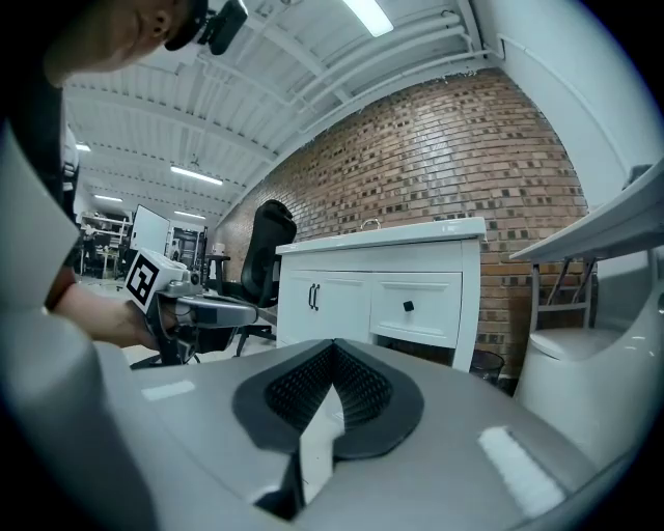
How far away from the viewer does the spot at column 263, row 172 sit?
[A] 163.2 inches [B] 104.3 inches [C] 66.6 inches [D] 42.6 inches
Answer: B
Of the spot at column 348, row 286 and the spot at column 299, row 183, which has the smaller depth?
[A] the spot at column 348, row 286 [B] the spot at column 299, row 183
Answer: A
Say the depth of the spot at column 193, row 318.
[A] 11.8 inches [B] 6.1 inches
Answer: B
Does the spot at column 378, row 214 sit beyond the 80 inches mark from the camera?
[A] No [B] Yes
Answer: A
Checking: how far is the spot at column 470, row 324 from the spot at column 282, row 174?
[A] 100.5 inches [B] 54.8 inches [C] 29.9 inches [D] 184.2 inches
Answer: A
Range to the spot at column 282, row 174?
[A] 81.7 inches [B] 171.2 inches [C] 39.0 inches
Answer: A
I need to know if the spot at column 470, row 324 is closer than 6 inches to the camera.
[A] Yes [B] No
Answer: B
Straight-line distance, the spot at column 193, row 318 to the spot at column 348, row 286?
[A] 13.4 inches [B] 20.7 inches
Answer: B
